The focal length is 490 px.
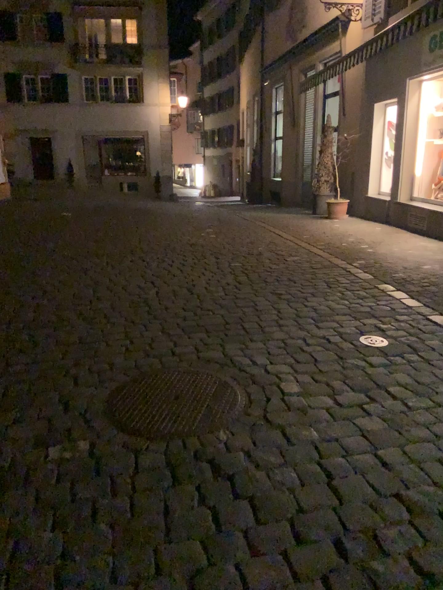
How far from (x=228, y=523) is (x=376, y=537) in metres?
0.52

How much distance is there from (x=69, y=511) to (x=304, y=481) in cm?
91

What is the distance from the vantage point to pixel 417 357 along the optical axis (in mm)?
3154

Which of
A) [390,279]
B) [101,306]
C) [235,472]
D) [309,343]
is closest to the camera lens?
[235,472]

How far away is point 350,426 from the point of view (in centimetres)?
235

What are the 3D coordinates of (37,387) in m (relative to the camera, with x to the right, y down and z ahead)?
(-1.01, 0.55, 2.69)

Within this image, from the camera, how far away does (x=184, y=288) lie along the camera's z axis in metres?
4.68

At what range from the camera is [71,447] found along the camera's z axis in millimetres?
2154

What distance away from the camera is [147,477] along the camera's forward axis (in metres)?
1.98

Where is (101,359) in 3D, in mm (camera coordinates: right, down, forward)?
(-744, 444, 3049)

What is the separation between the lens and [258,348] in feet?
10.7

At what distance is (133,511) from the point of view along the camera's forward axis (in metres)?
1.81

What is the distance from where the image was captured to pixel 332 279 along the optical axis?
16.3 feet

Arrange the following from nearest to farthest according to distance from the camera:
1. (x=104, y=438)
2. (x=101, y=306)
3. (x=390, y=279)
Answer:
(x=104, y=438)
(x=101, y=306)
(x=390, y=279)

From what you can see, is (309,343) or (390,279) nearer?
(309,343)

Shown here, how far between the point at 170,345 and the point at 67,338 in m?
0.73

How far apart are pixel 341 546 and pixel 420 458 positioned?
2.10ft

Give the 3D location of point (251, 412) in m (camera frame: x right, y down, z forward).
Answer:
(0.15, 0.62, 2.44)

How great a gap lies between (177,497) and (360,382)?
1.37 meters

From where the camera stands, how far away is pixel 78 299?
427cm

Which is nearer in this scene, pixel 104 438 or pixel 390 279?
pixel 104 438

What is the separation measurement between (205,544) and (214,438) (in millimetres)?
580
